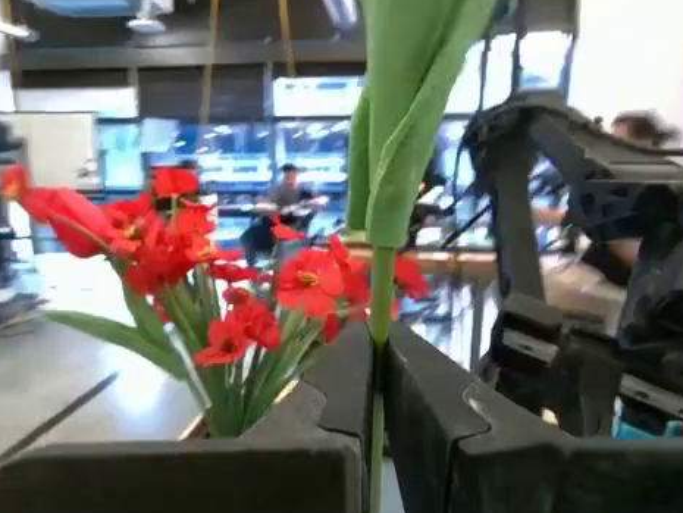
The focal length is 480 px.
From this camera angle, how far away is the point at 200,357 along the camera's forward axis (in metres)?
0.298

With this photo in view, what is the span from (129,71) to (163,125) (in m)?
0.590

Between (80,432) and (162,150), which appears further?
(162,150)

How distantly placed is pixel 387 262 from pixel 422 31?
0.043 m

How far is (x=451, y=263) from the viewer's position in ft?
6.243

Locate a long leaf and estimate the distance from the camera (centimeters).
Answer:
[414,81], 8.7 centimeters

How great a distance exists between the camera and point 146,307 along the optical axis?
303 mm

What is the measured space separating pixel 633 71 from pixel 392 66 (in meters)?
4.751

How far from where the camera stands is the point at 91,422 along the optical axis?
222.9 cm

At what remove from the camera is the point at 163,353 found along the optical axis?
1.022 feet

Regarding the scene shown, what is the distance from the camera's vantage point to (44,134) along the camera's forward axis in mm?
3985

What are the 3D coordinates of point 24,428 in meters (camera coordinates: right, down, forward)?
(-1.476, 0.799, 2.151)

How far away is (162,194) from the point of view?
33.1 centimetres

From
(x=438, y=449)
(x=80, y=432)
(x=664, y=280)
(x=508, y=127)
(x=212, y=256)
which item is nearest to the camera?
(x=438, y=449)

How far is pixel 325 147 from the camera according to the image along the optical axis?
14.143 feet

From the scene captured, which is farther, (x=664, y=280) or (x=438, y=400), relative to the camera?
(x=664, y=280)

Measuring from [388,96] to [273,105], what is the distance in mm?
4498

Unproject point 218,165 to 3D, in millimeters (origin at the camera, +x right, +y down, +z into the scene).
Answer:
(-1146, -842, 4389)
